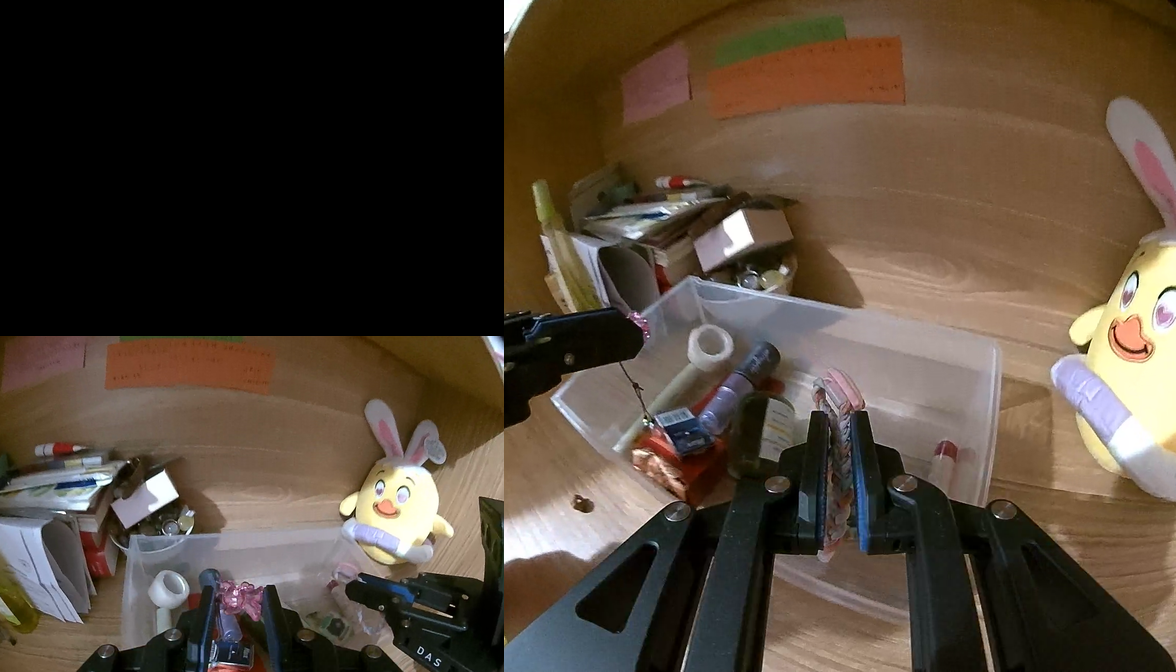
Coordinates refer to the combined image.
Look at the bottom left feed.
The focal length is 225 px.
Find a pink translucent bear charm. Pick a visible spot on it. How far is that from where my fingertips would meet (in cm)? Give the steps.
Where the fingertips would meet: pixel (239, 594), depth: about 13.1 cm
Pink translucent bear charm: pixel (241, 603), depth: about 12.8 cm
Ahead = object depth - fingertip depth = 12.8 - 13.1 = -0.3 cm
Right of the fingertips: about 0.1 cm
Down from the fingertips: about 0.5 cm
Distance = sqrt(ahead^2 + right^2 + down^2) = sqrt((-0.3)^2 + 0.1^2 + 0.5^2) = 0.6 cm
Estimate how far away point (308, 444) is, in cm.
31.0
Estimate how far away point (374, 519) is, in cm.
30.8
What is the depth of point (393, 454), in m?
0.305
